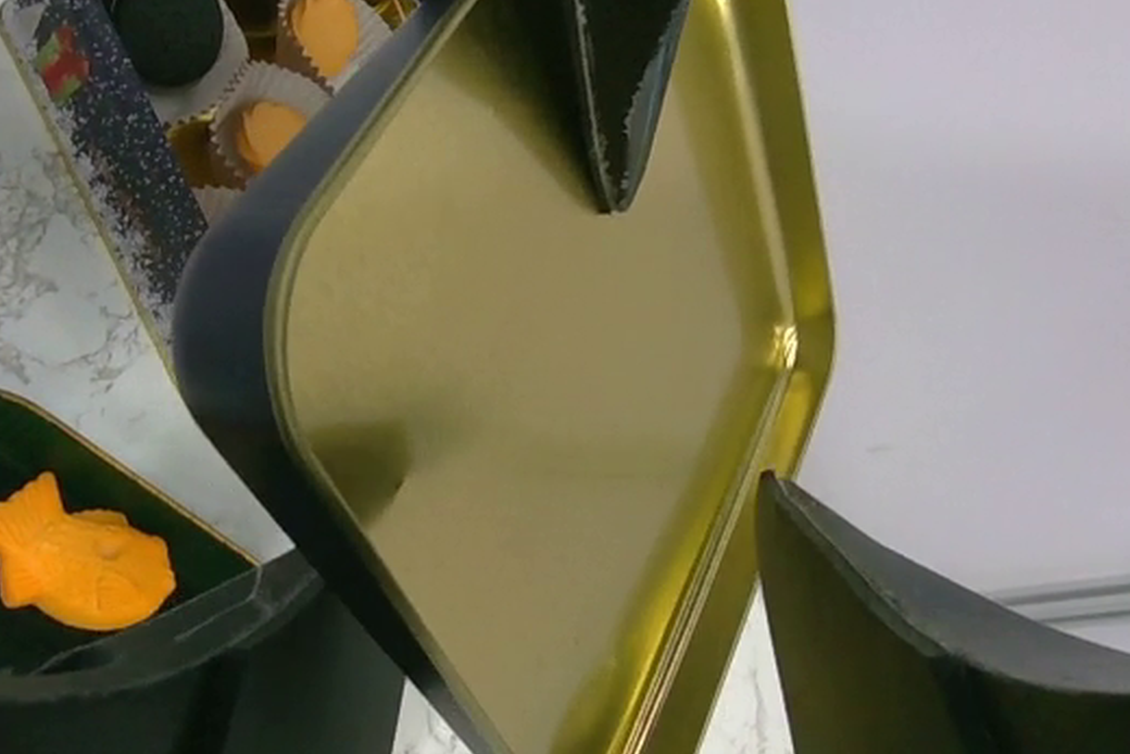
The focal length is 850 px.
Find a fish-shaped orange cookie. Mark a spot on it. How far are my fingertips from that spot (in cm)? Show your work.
Where the fingertips would meet: at (587, 496), depth ≈ 14.9 cm
Fish-shaped orange cookie: at (83, 566), depth ≈ 25.8 cm
Ahead = object depth - fingertip depth = 25.8 - 14.9 = 10.9 cm
Right of the fingertips ≈ -15.6 cm
Down from the fingertips ≈ 3.7 cm
Straight-line distance = √(ahead² + right² + down²) = √(10.9² + (-15.6)² + 3.7²) = 19.4 cm
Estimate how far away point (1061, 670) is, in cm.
6.5
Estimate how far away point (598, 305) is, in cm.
16.0
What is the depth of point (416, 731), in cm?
36.5
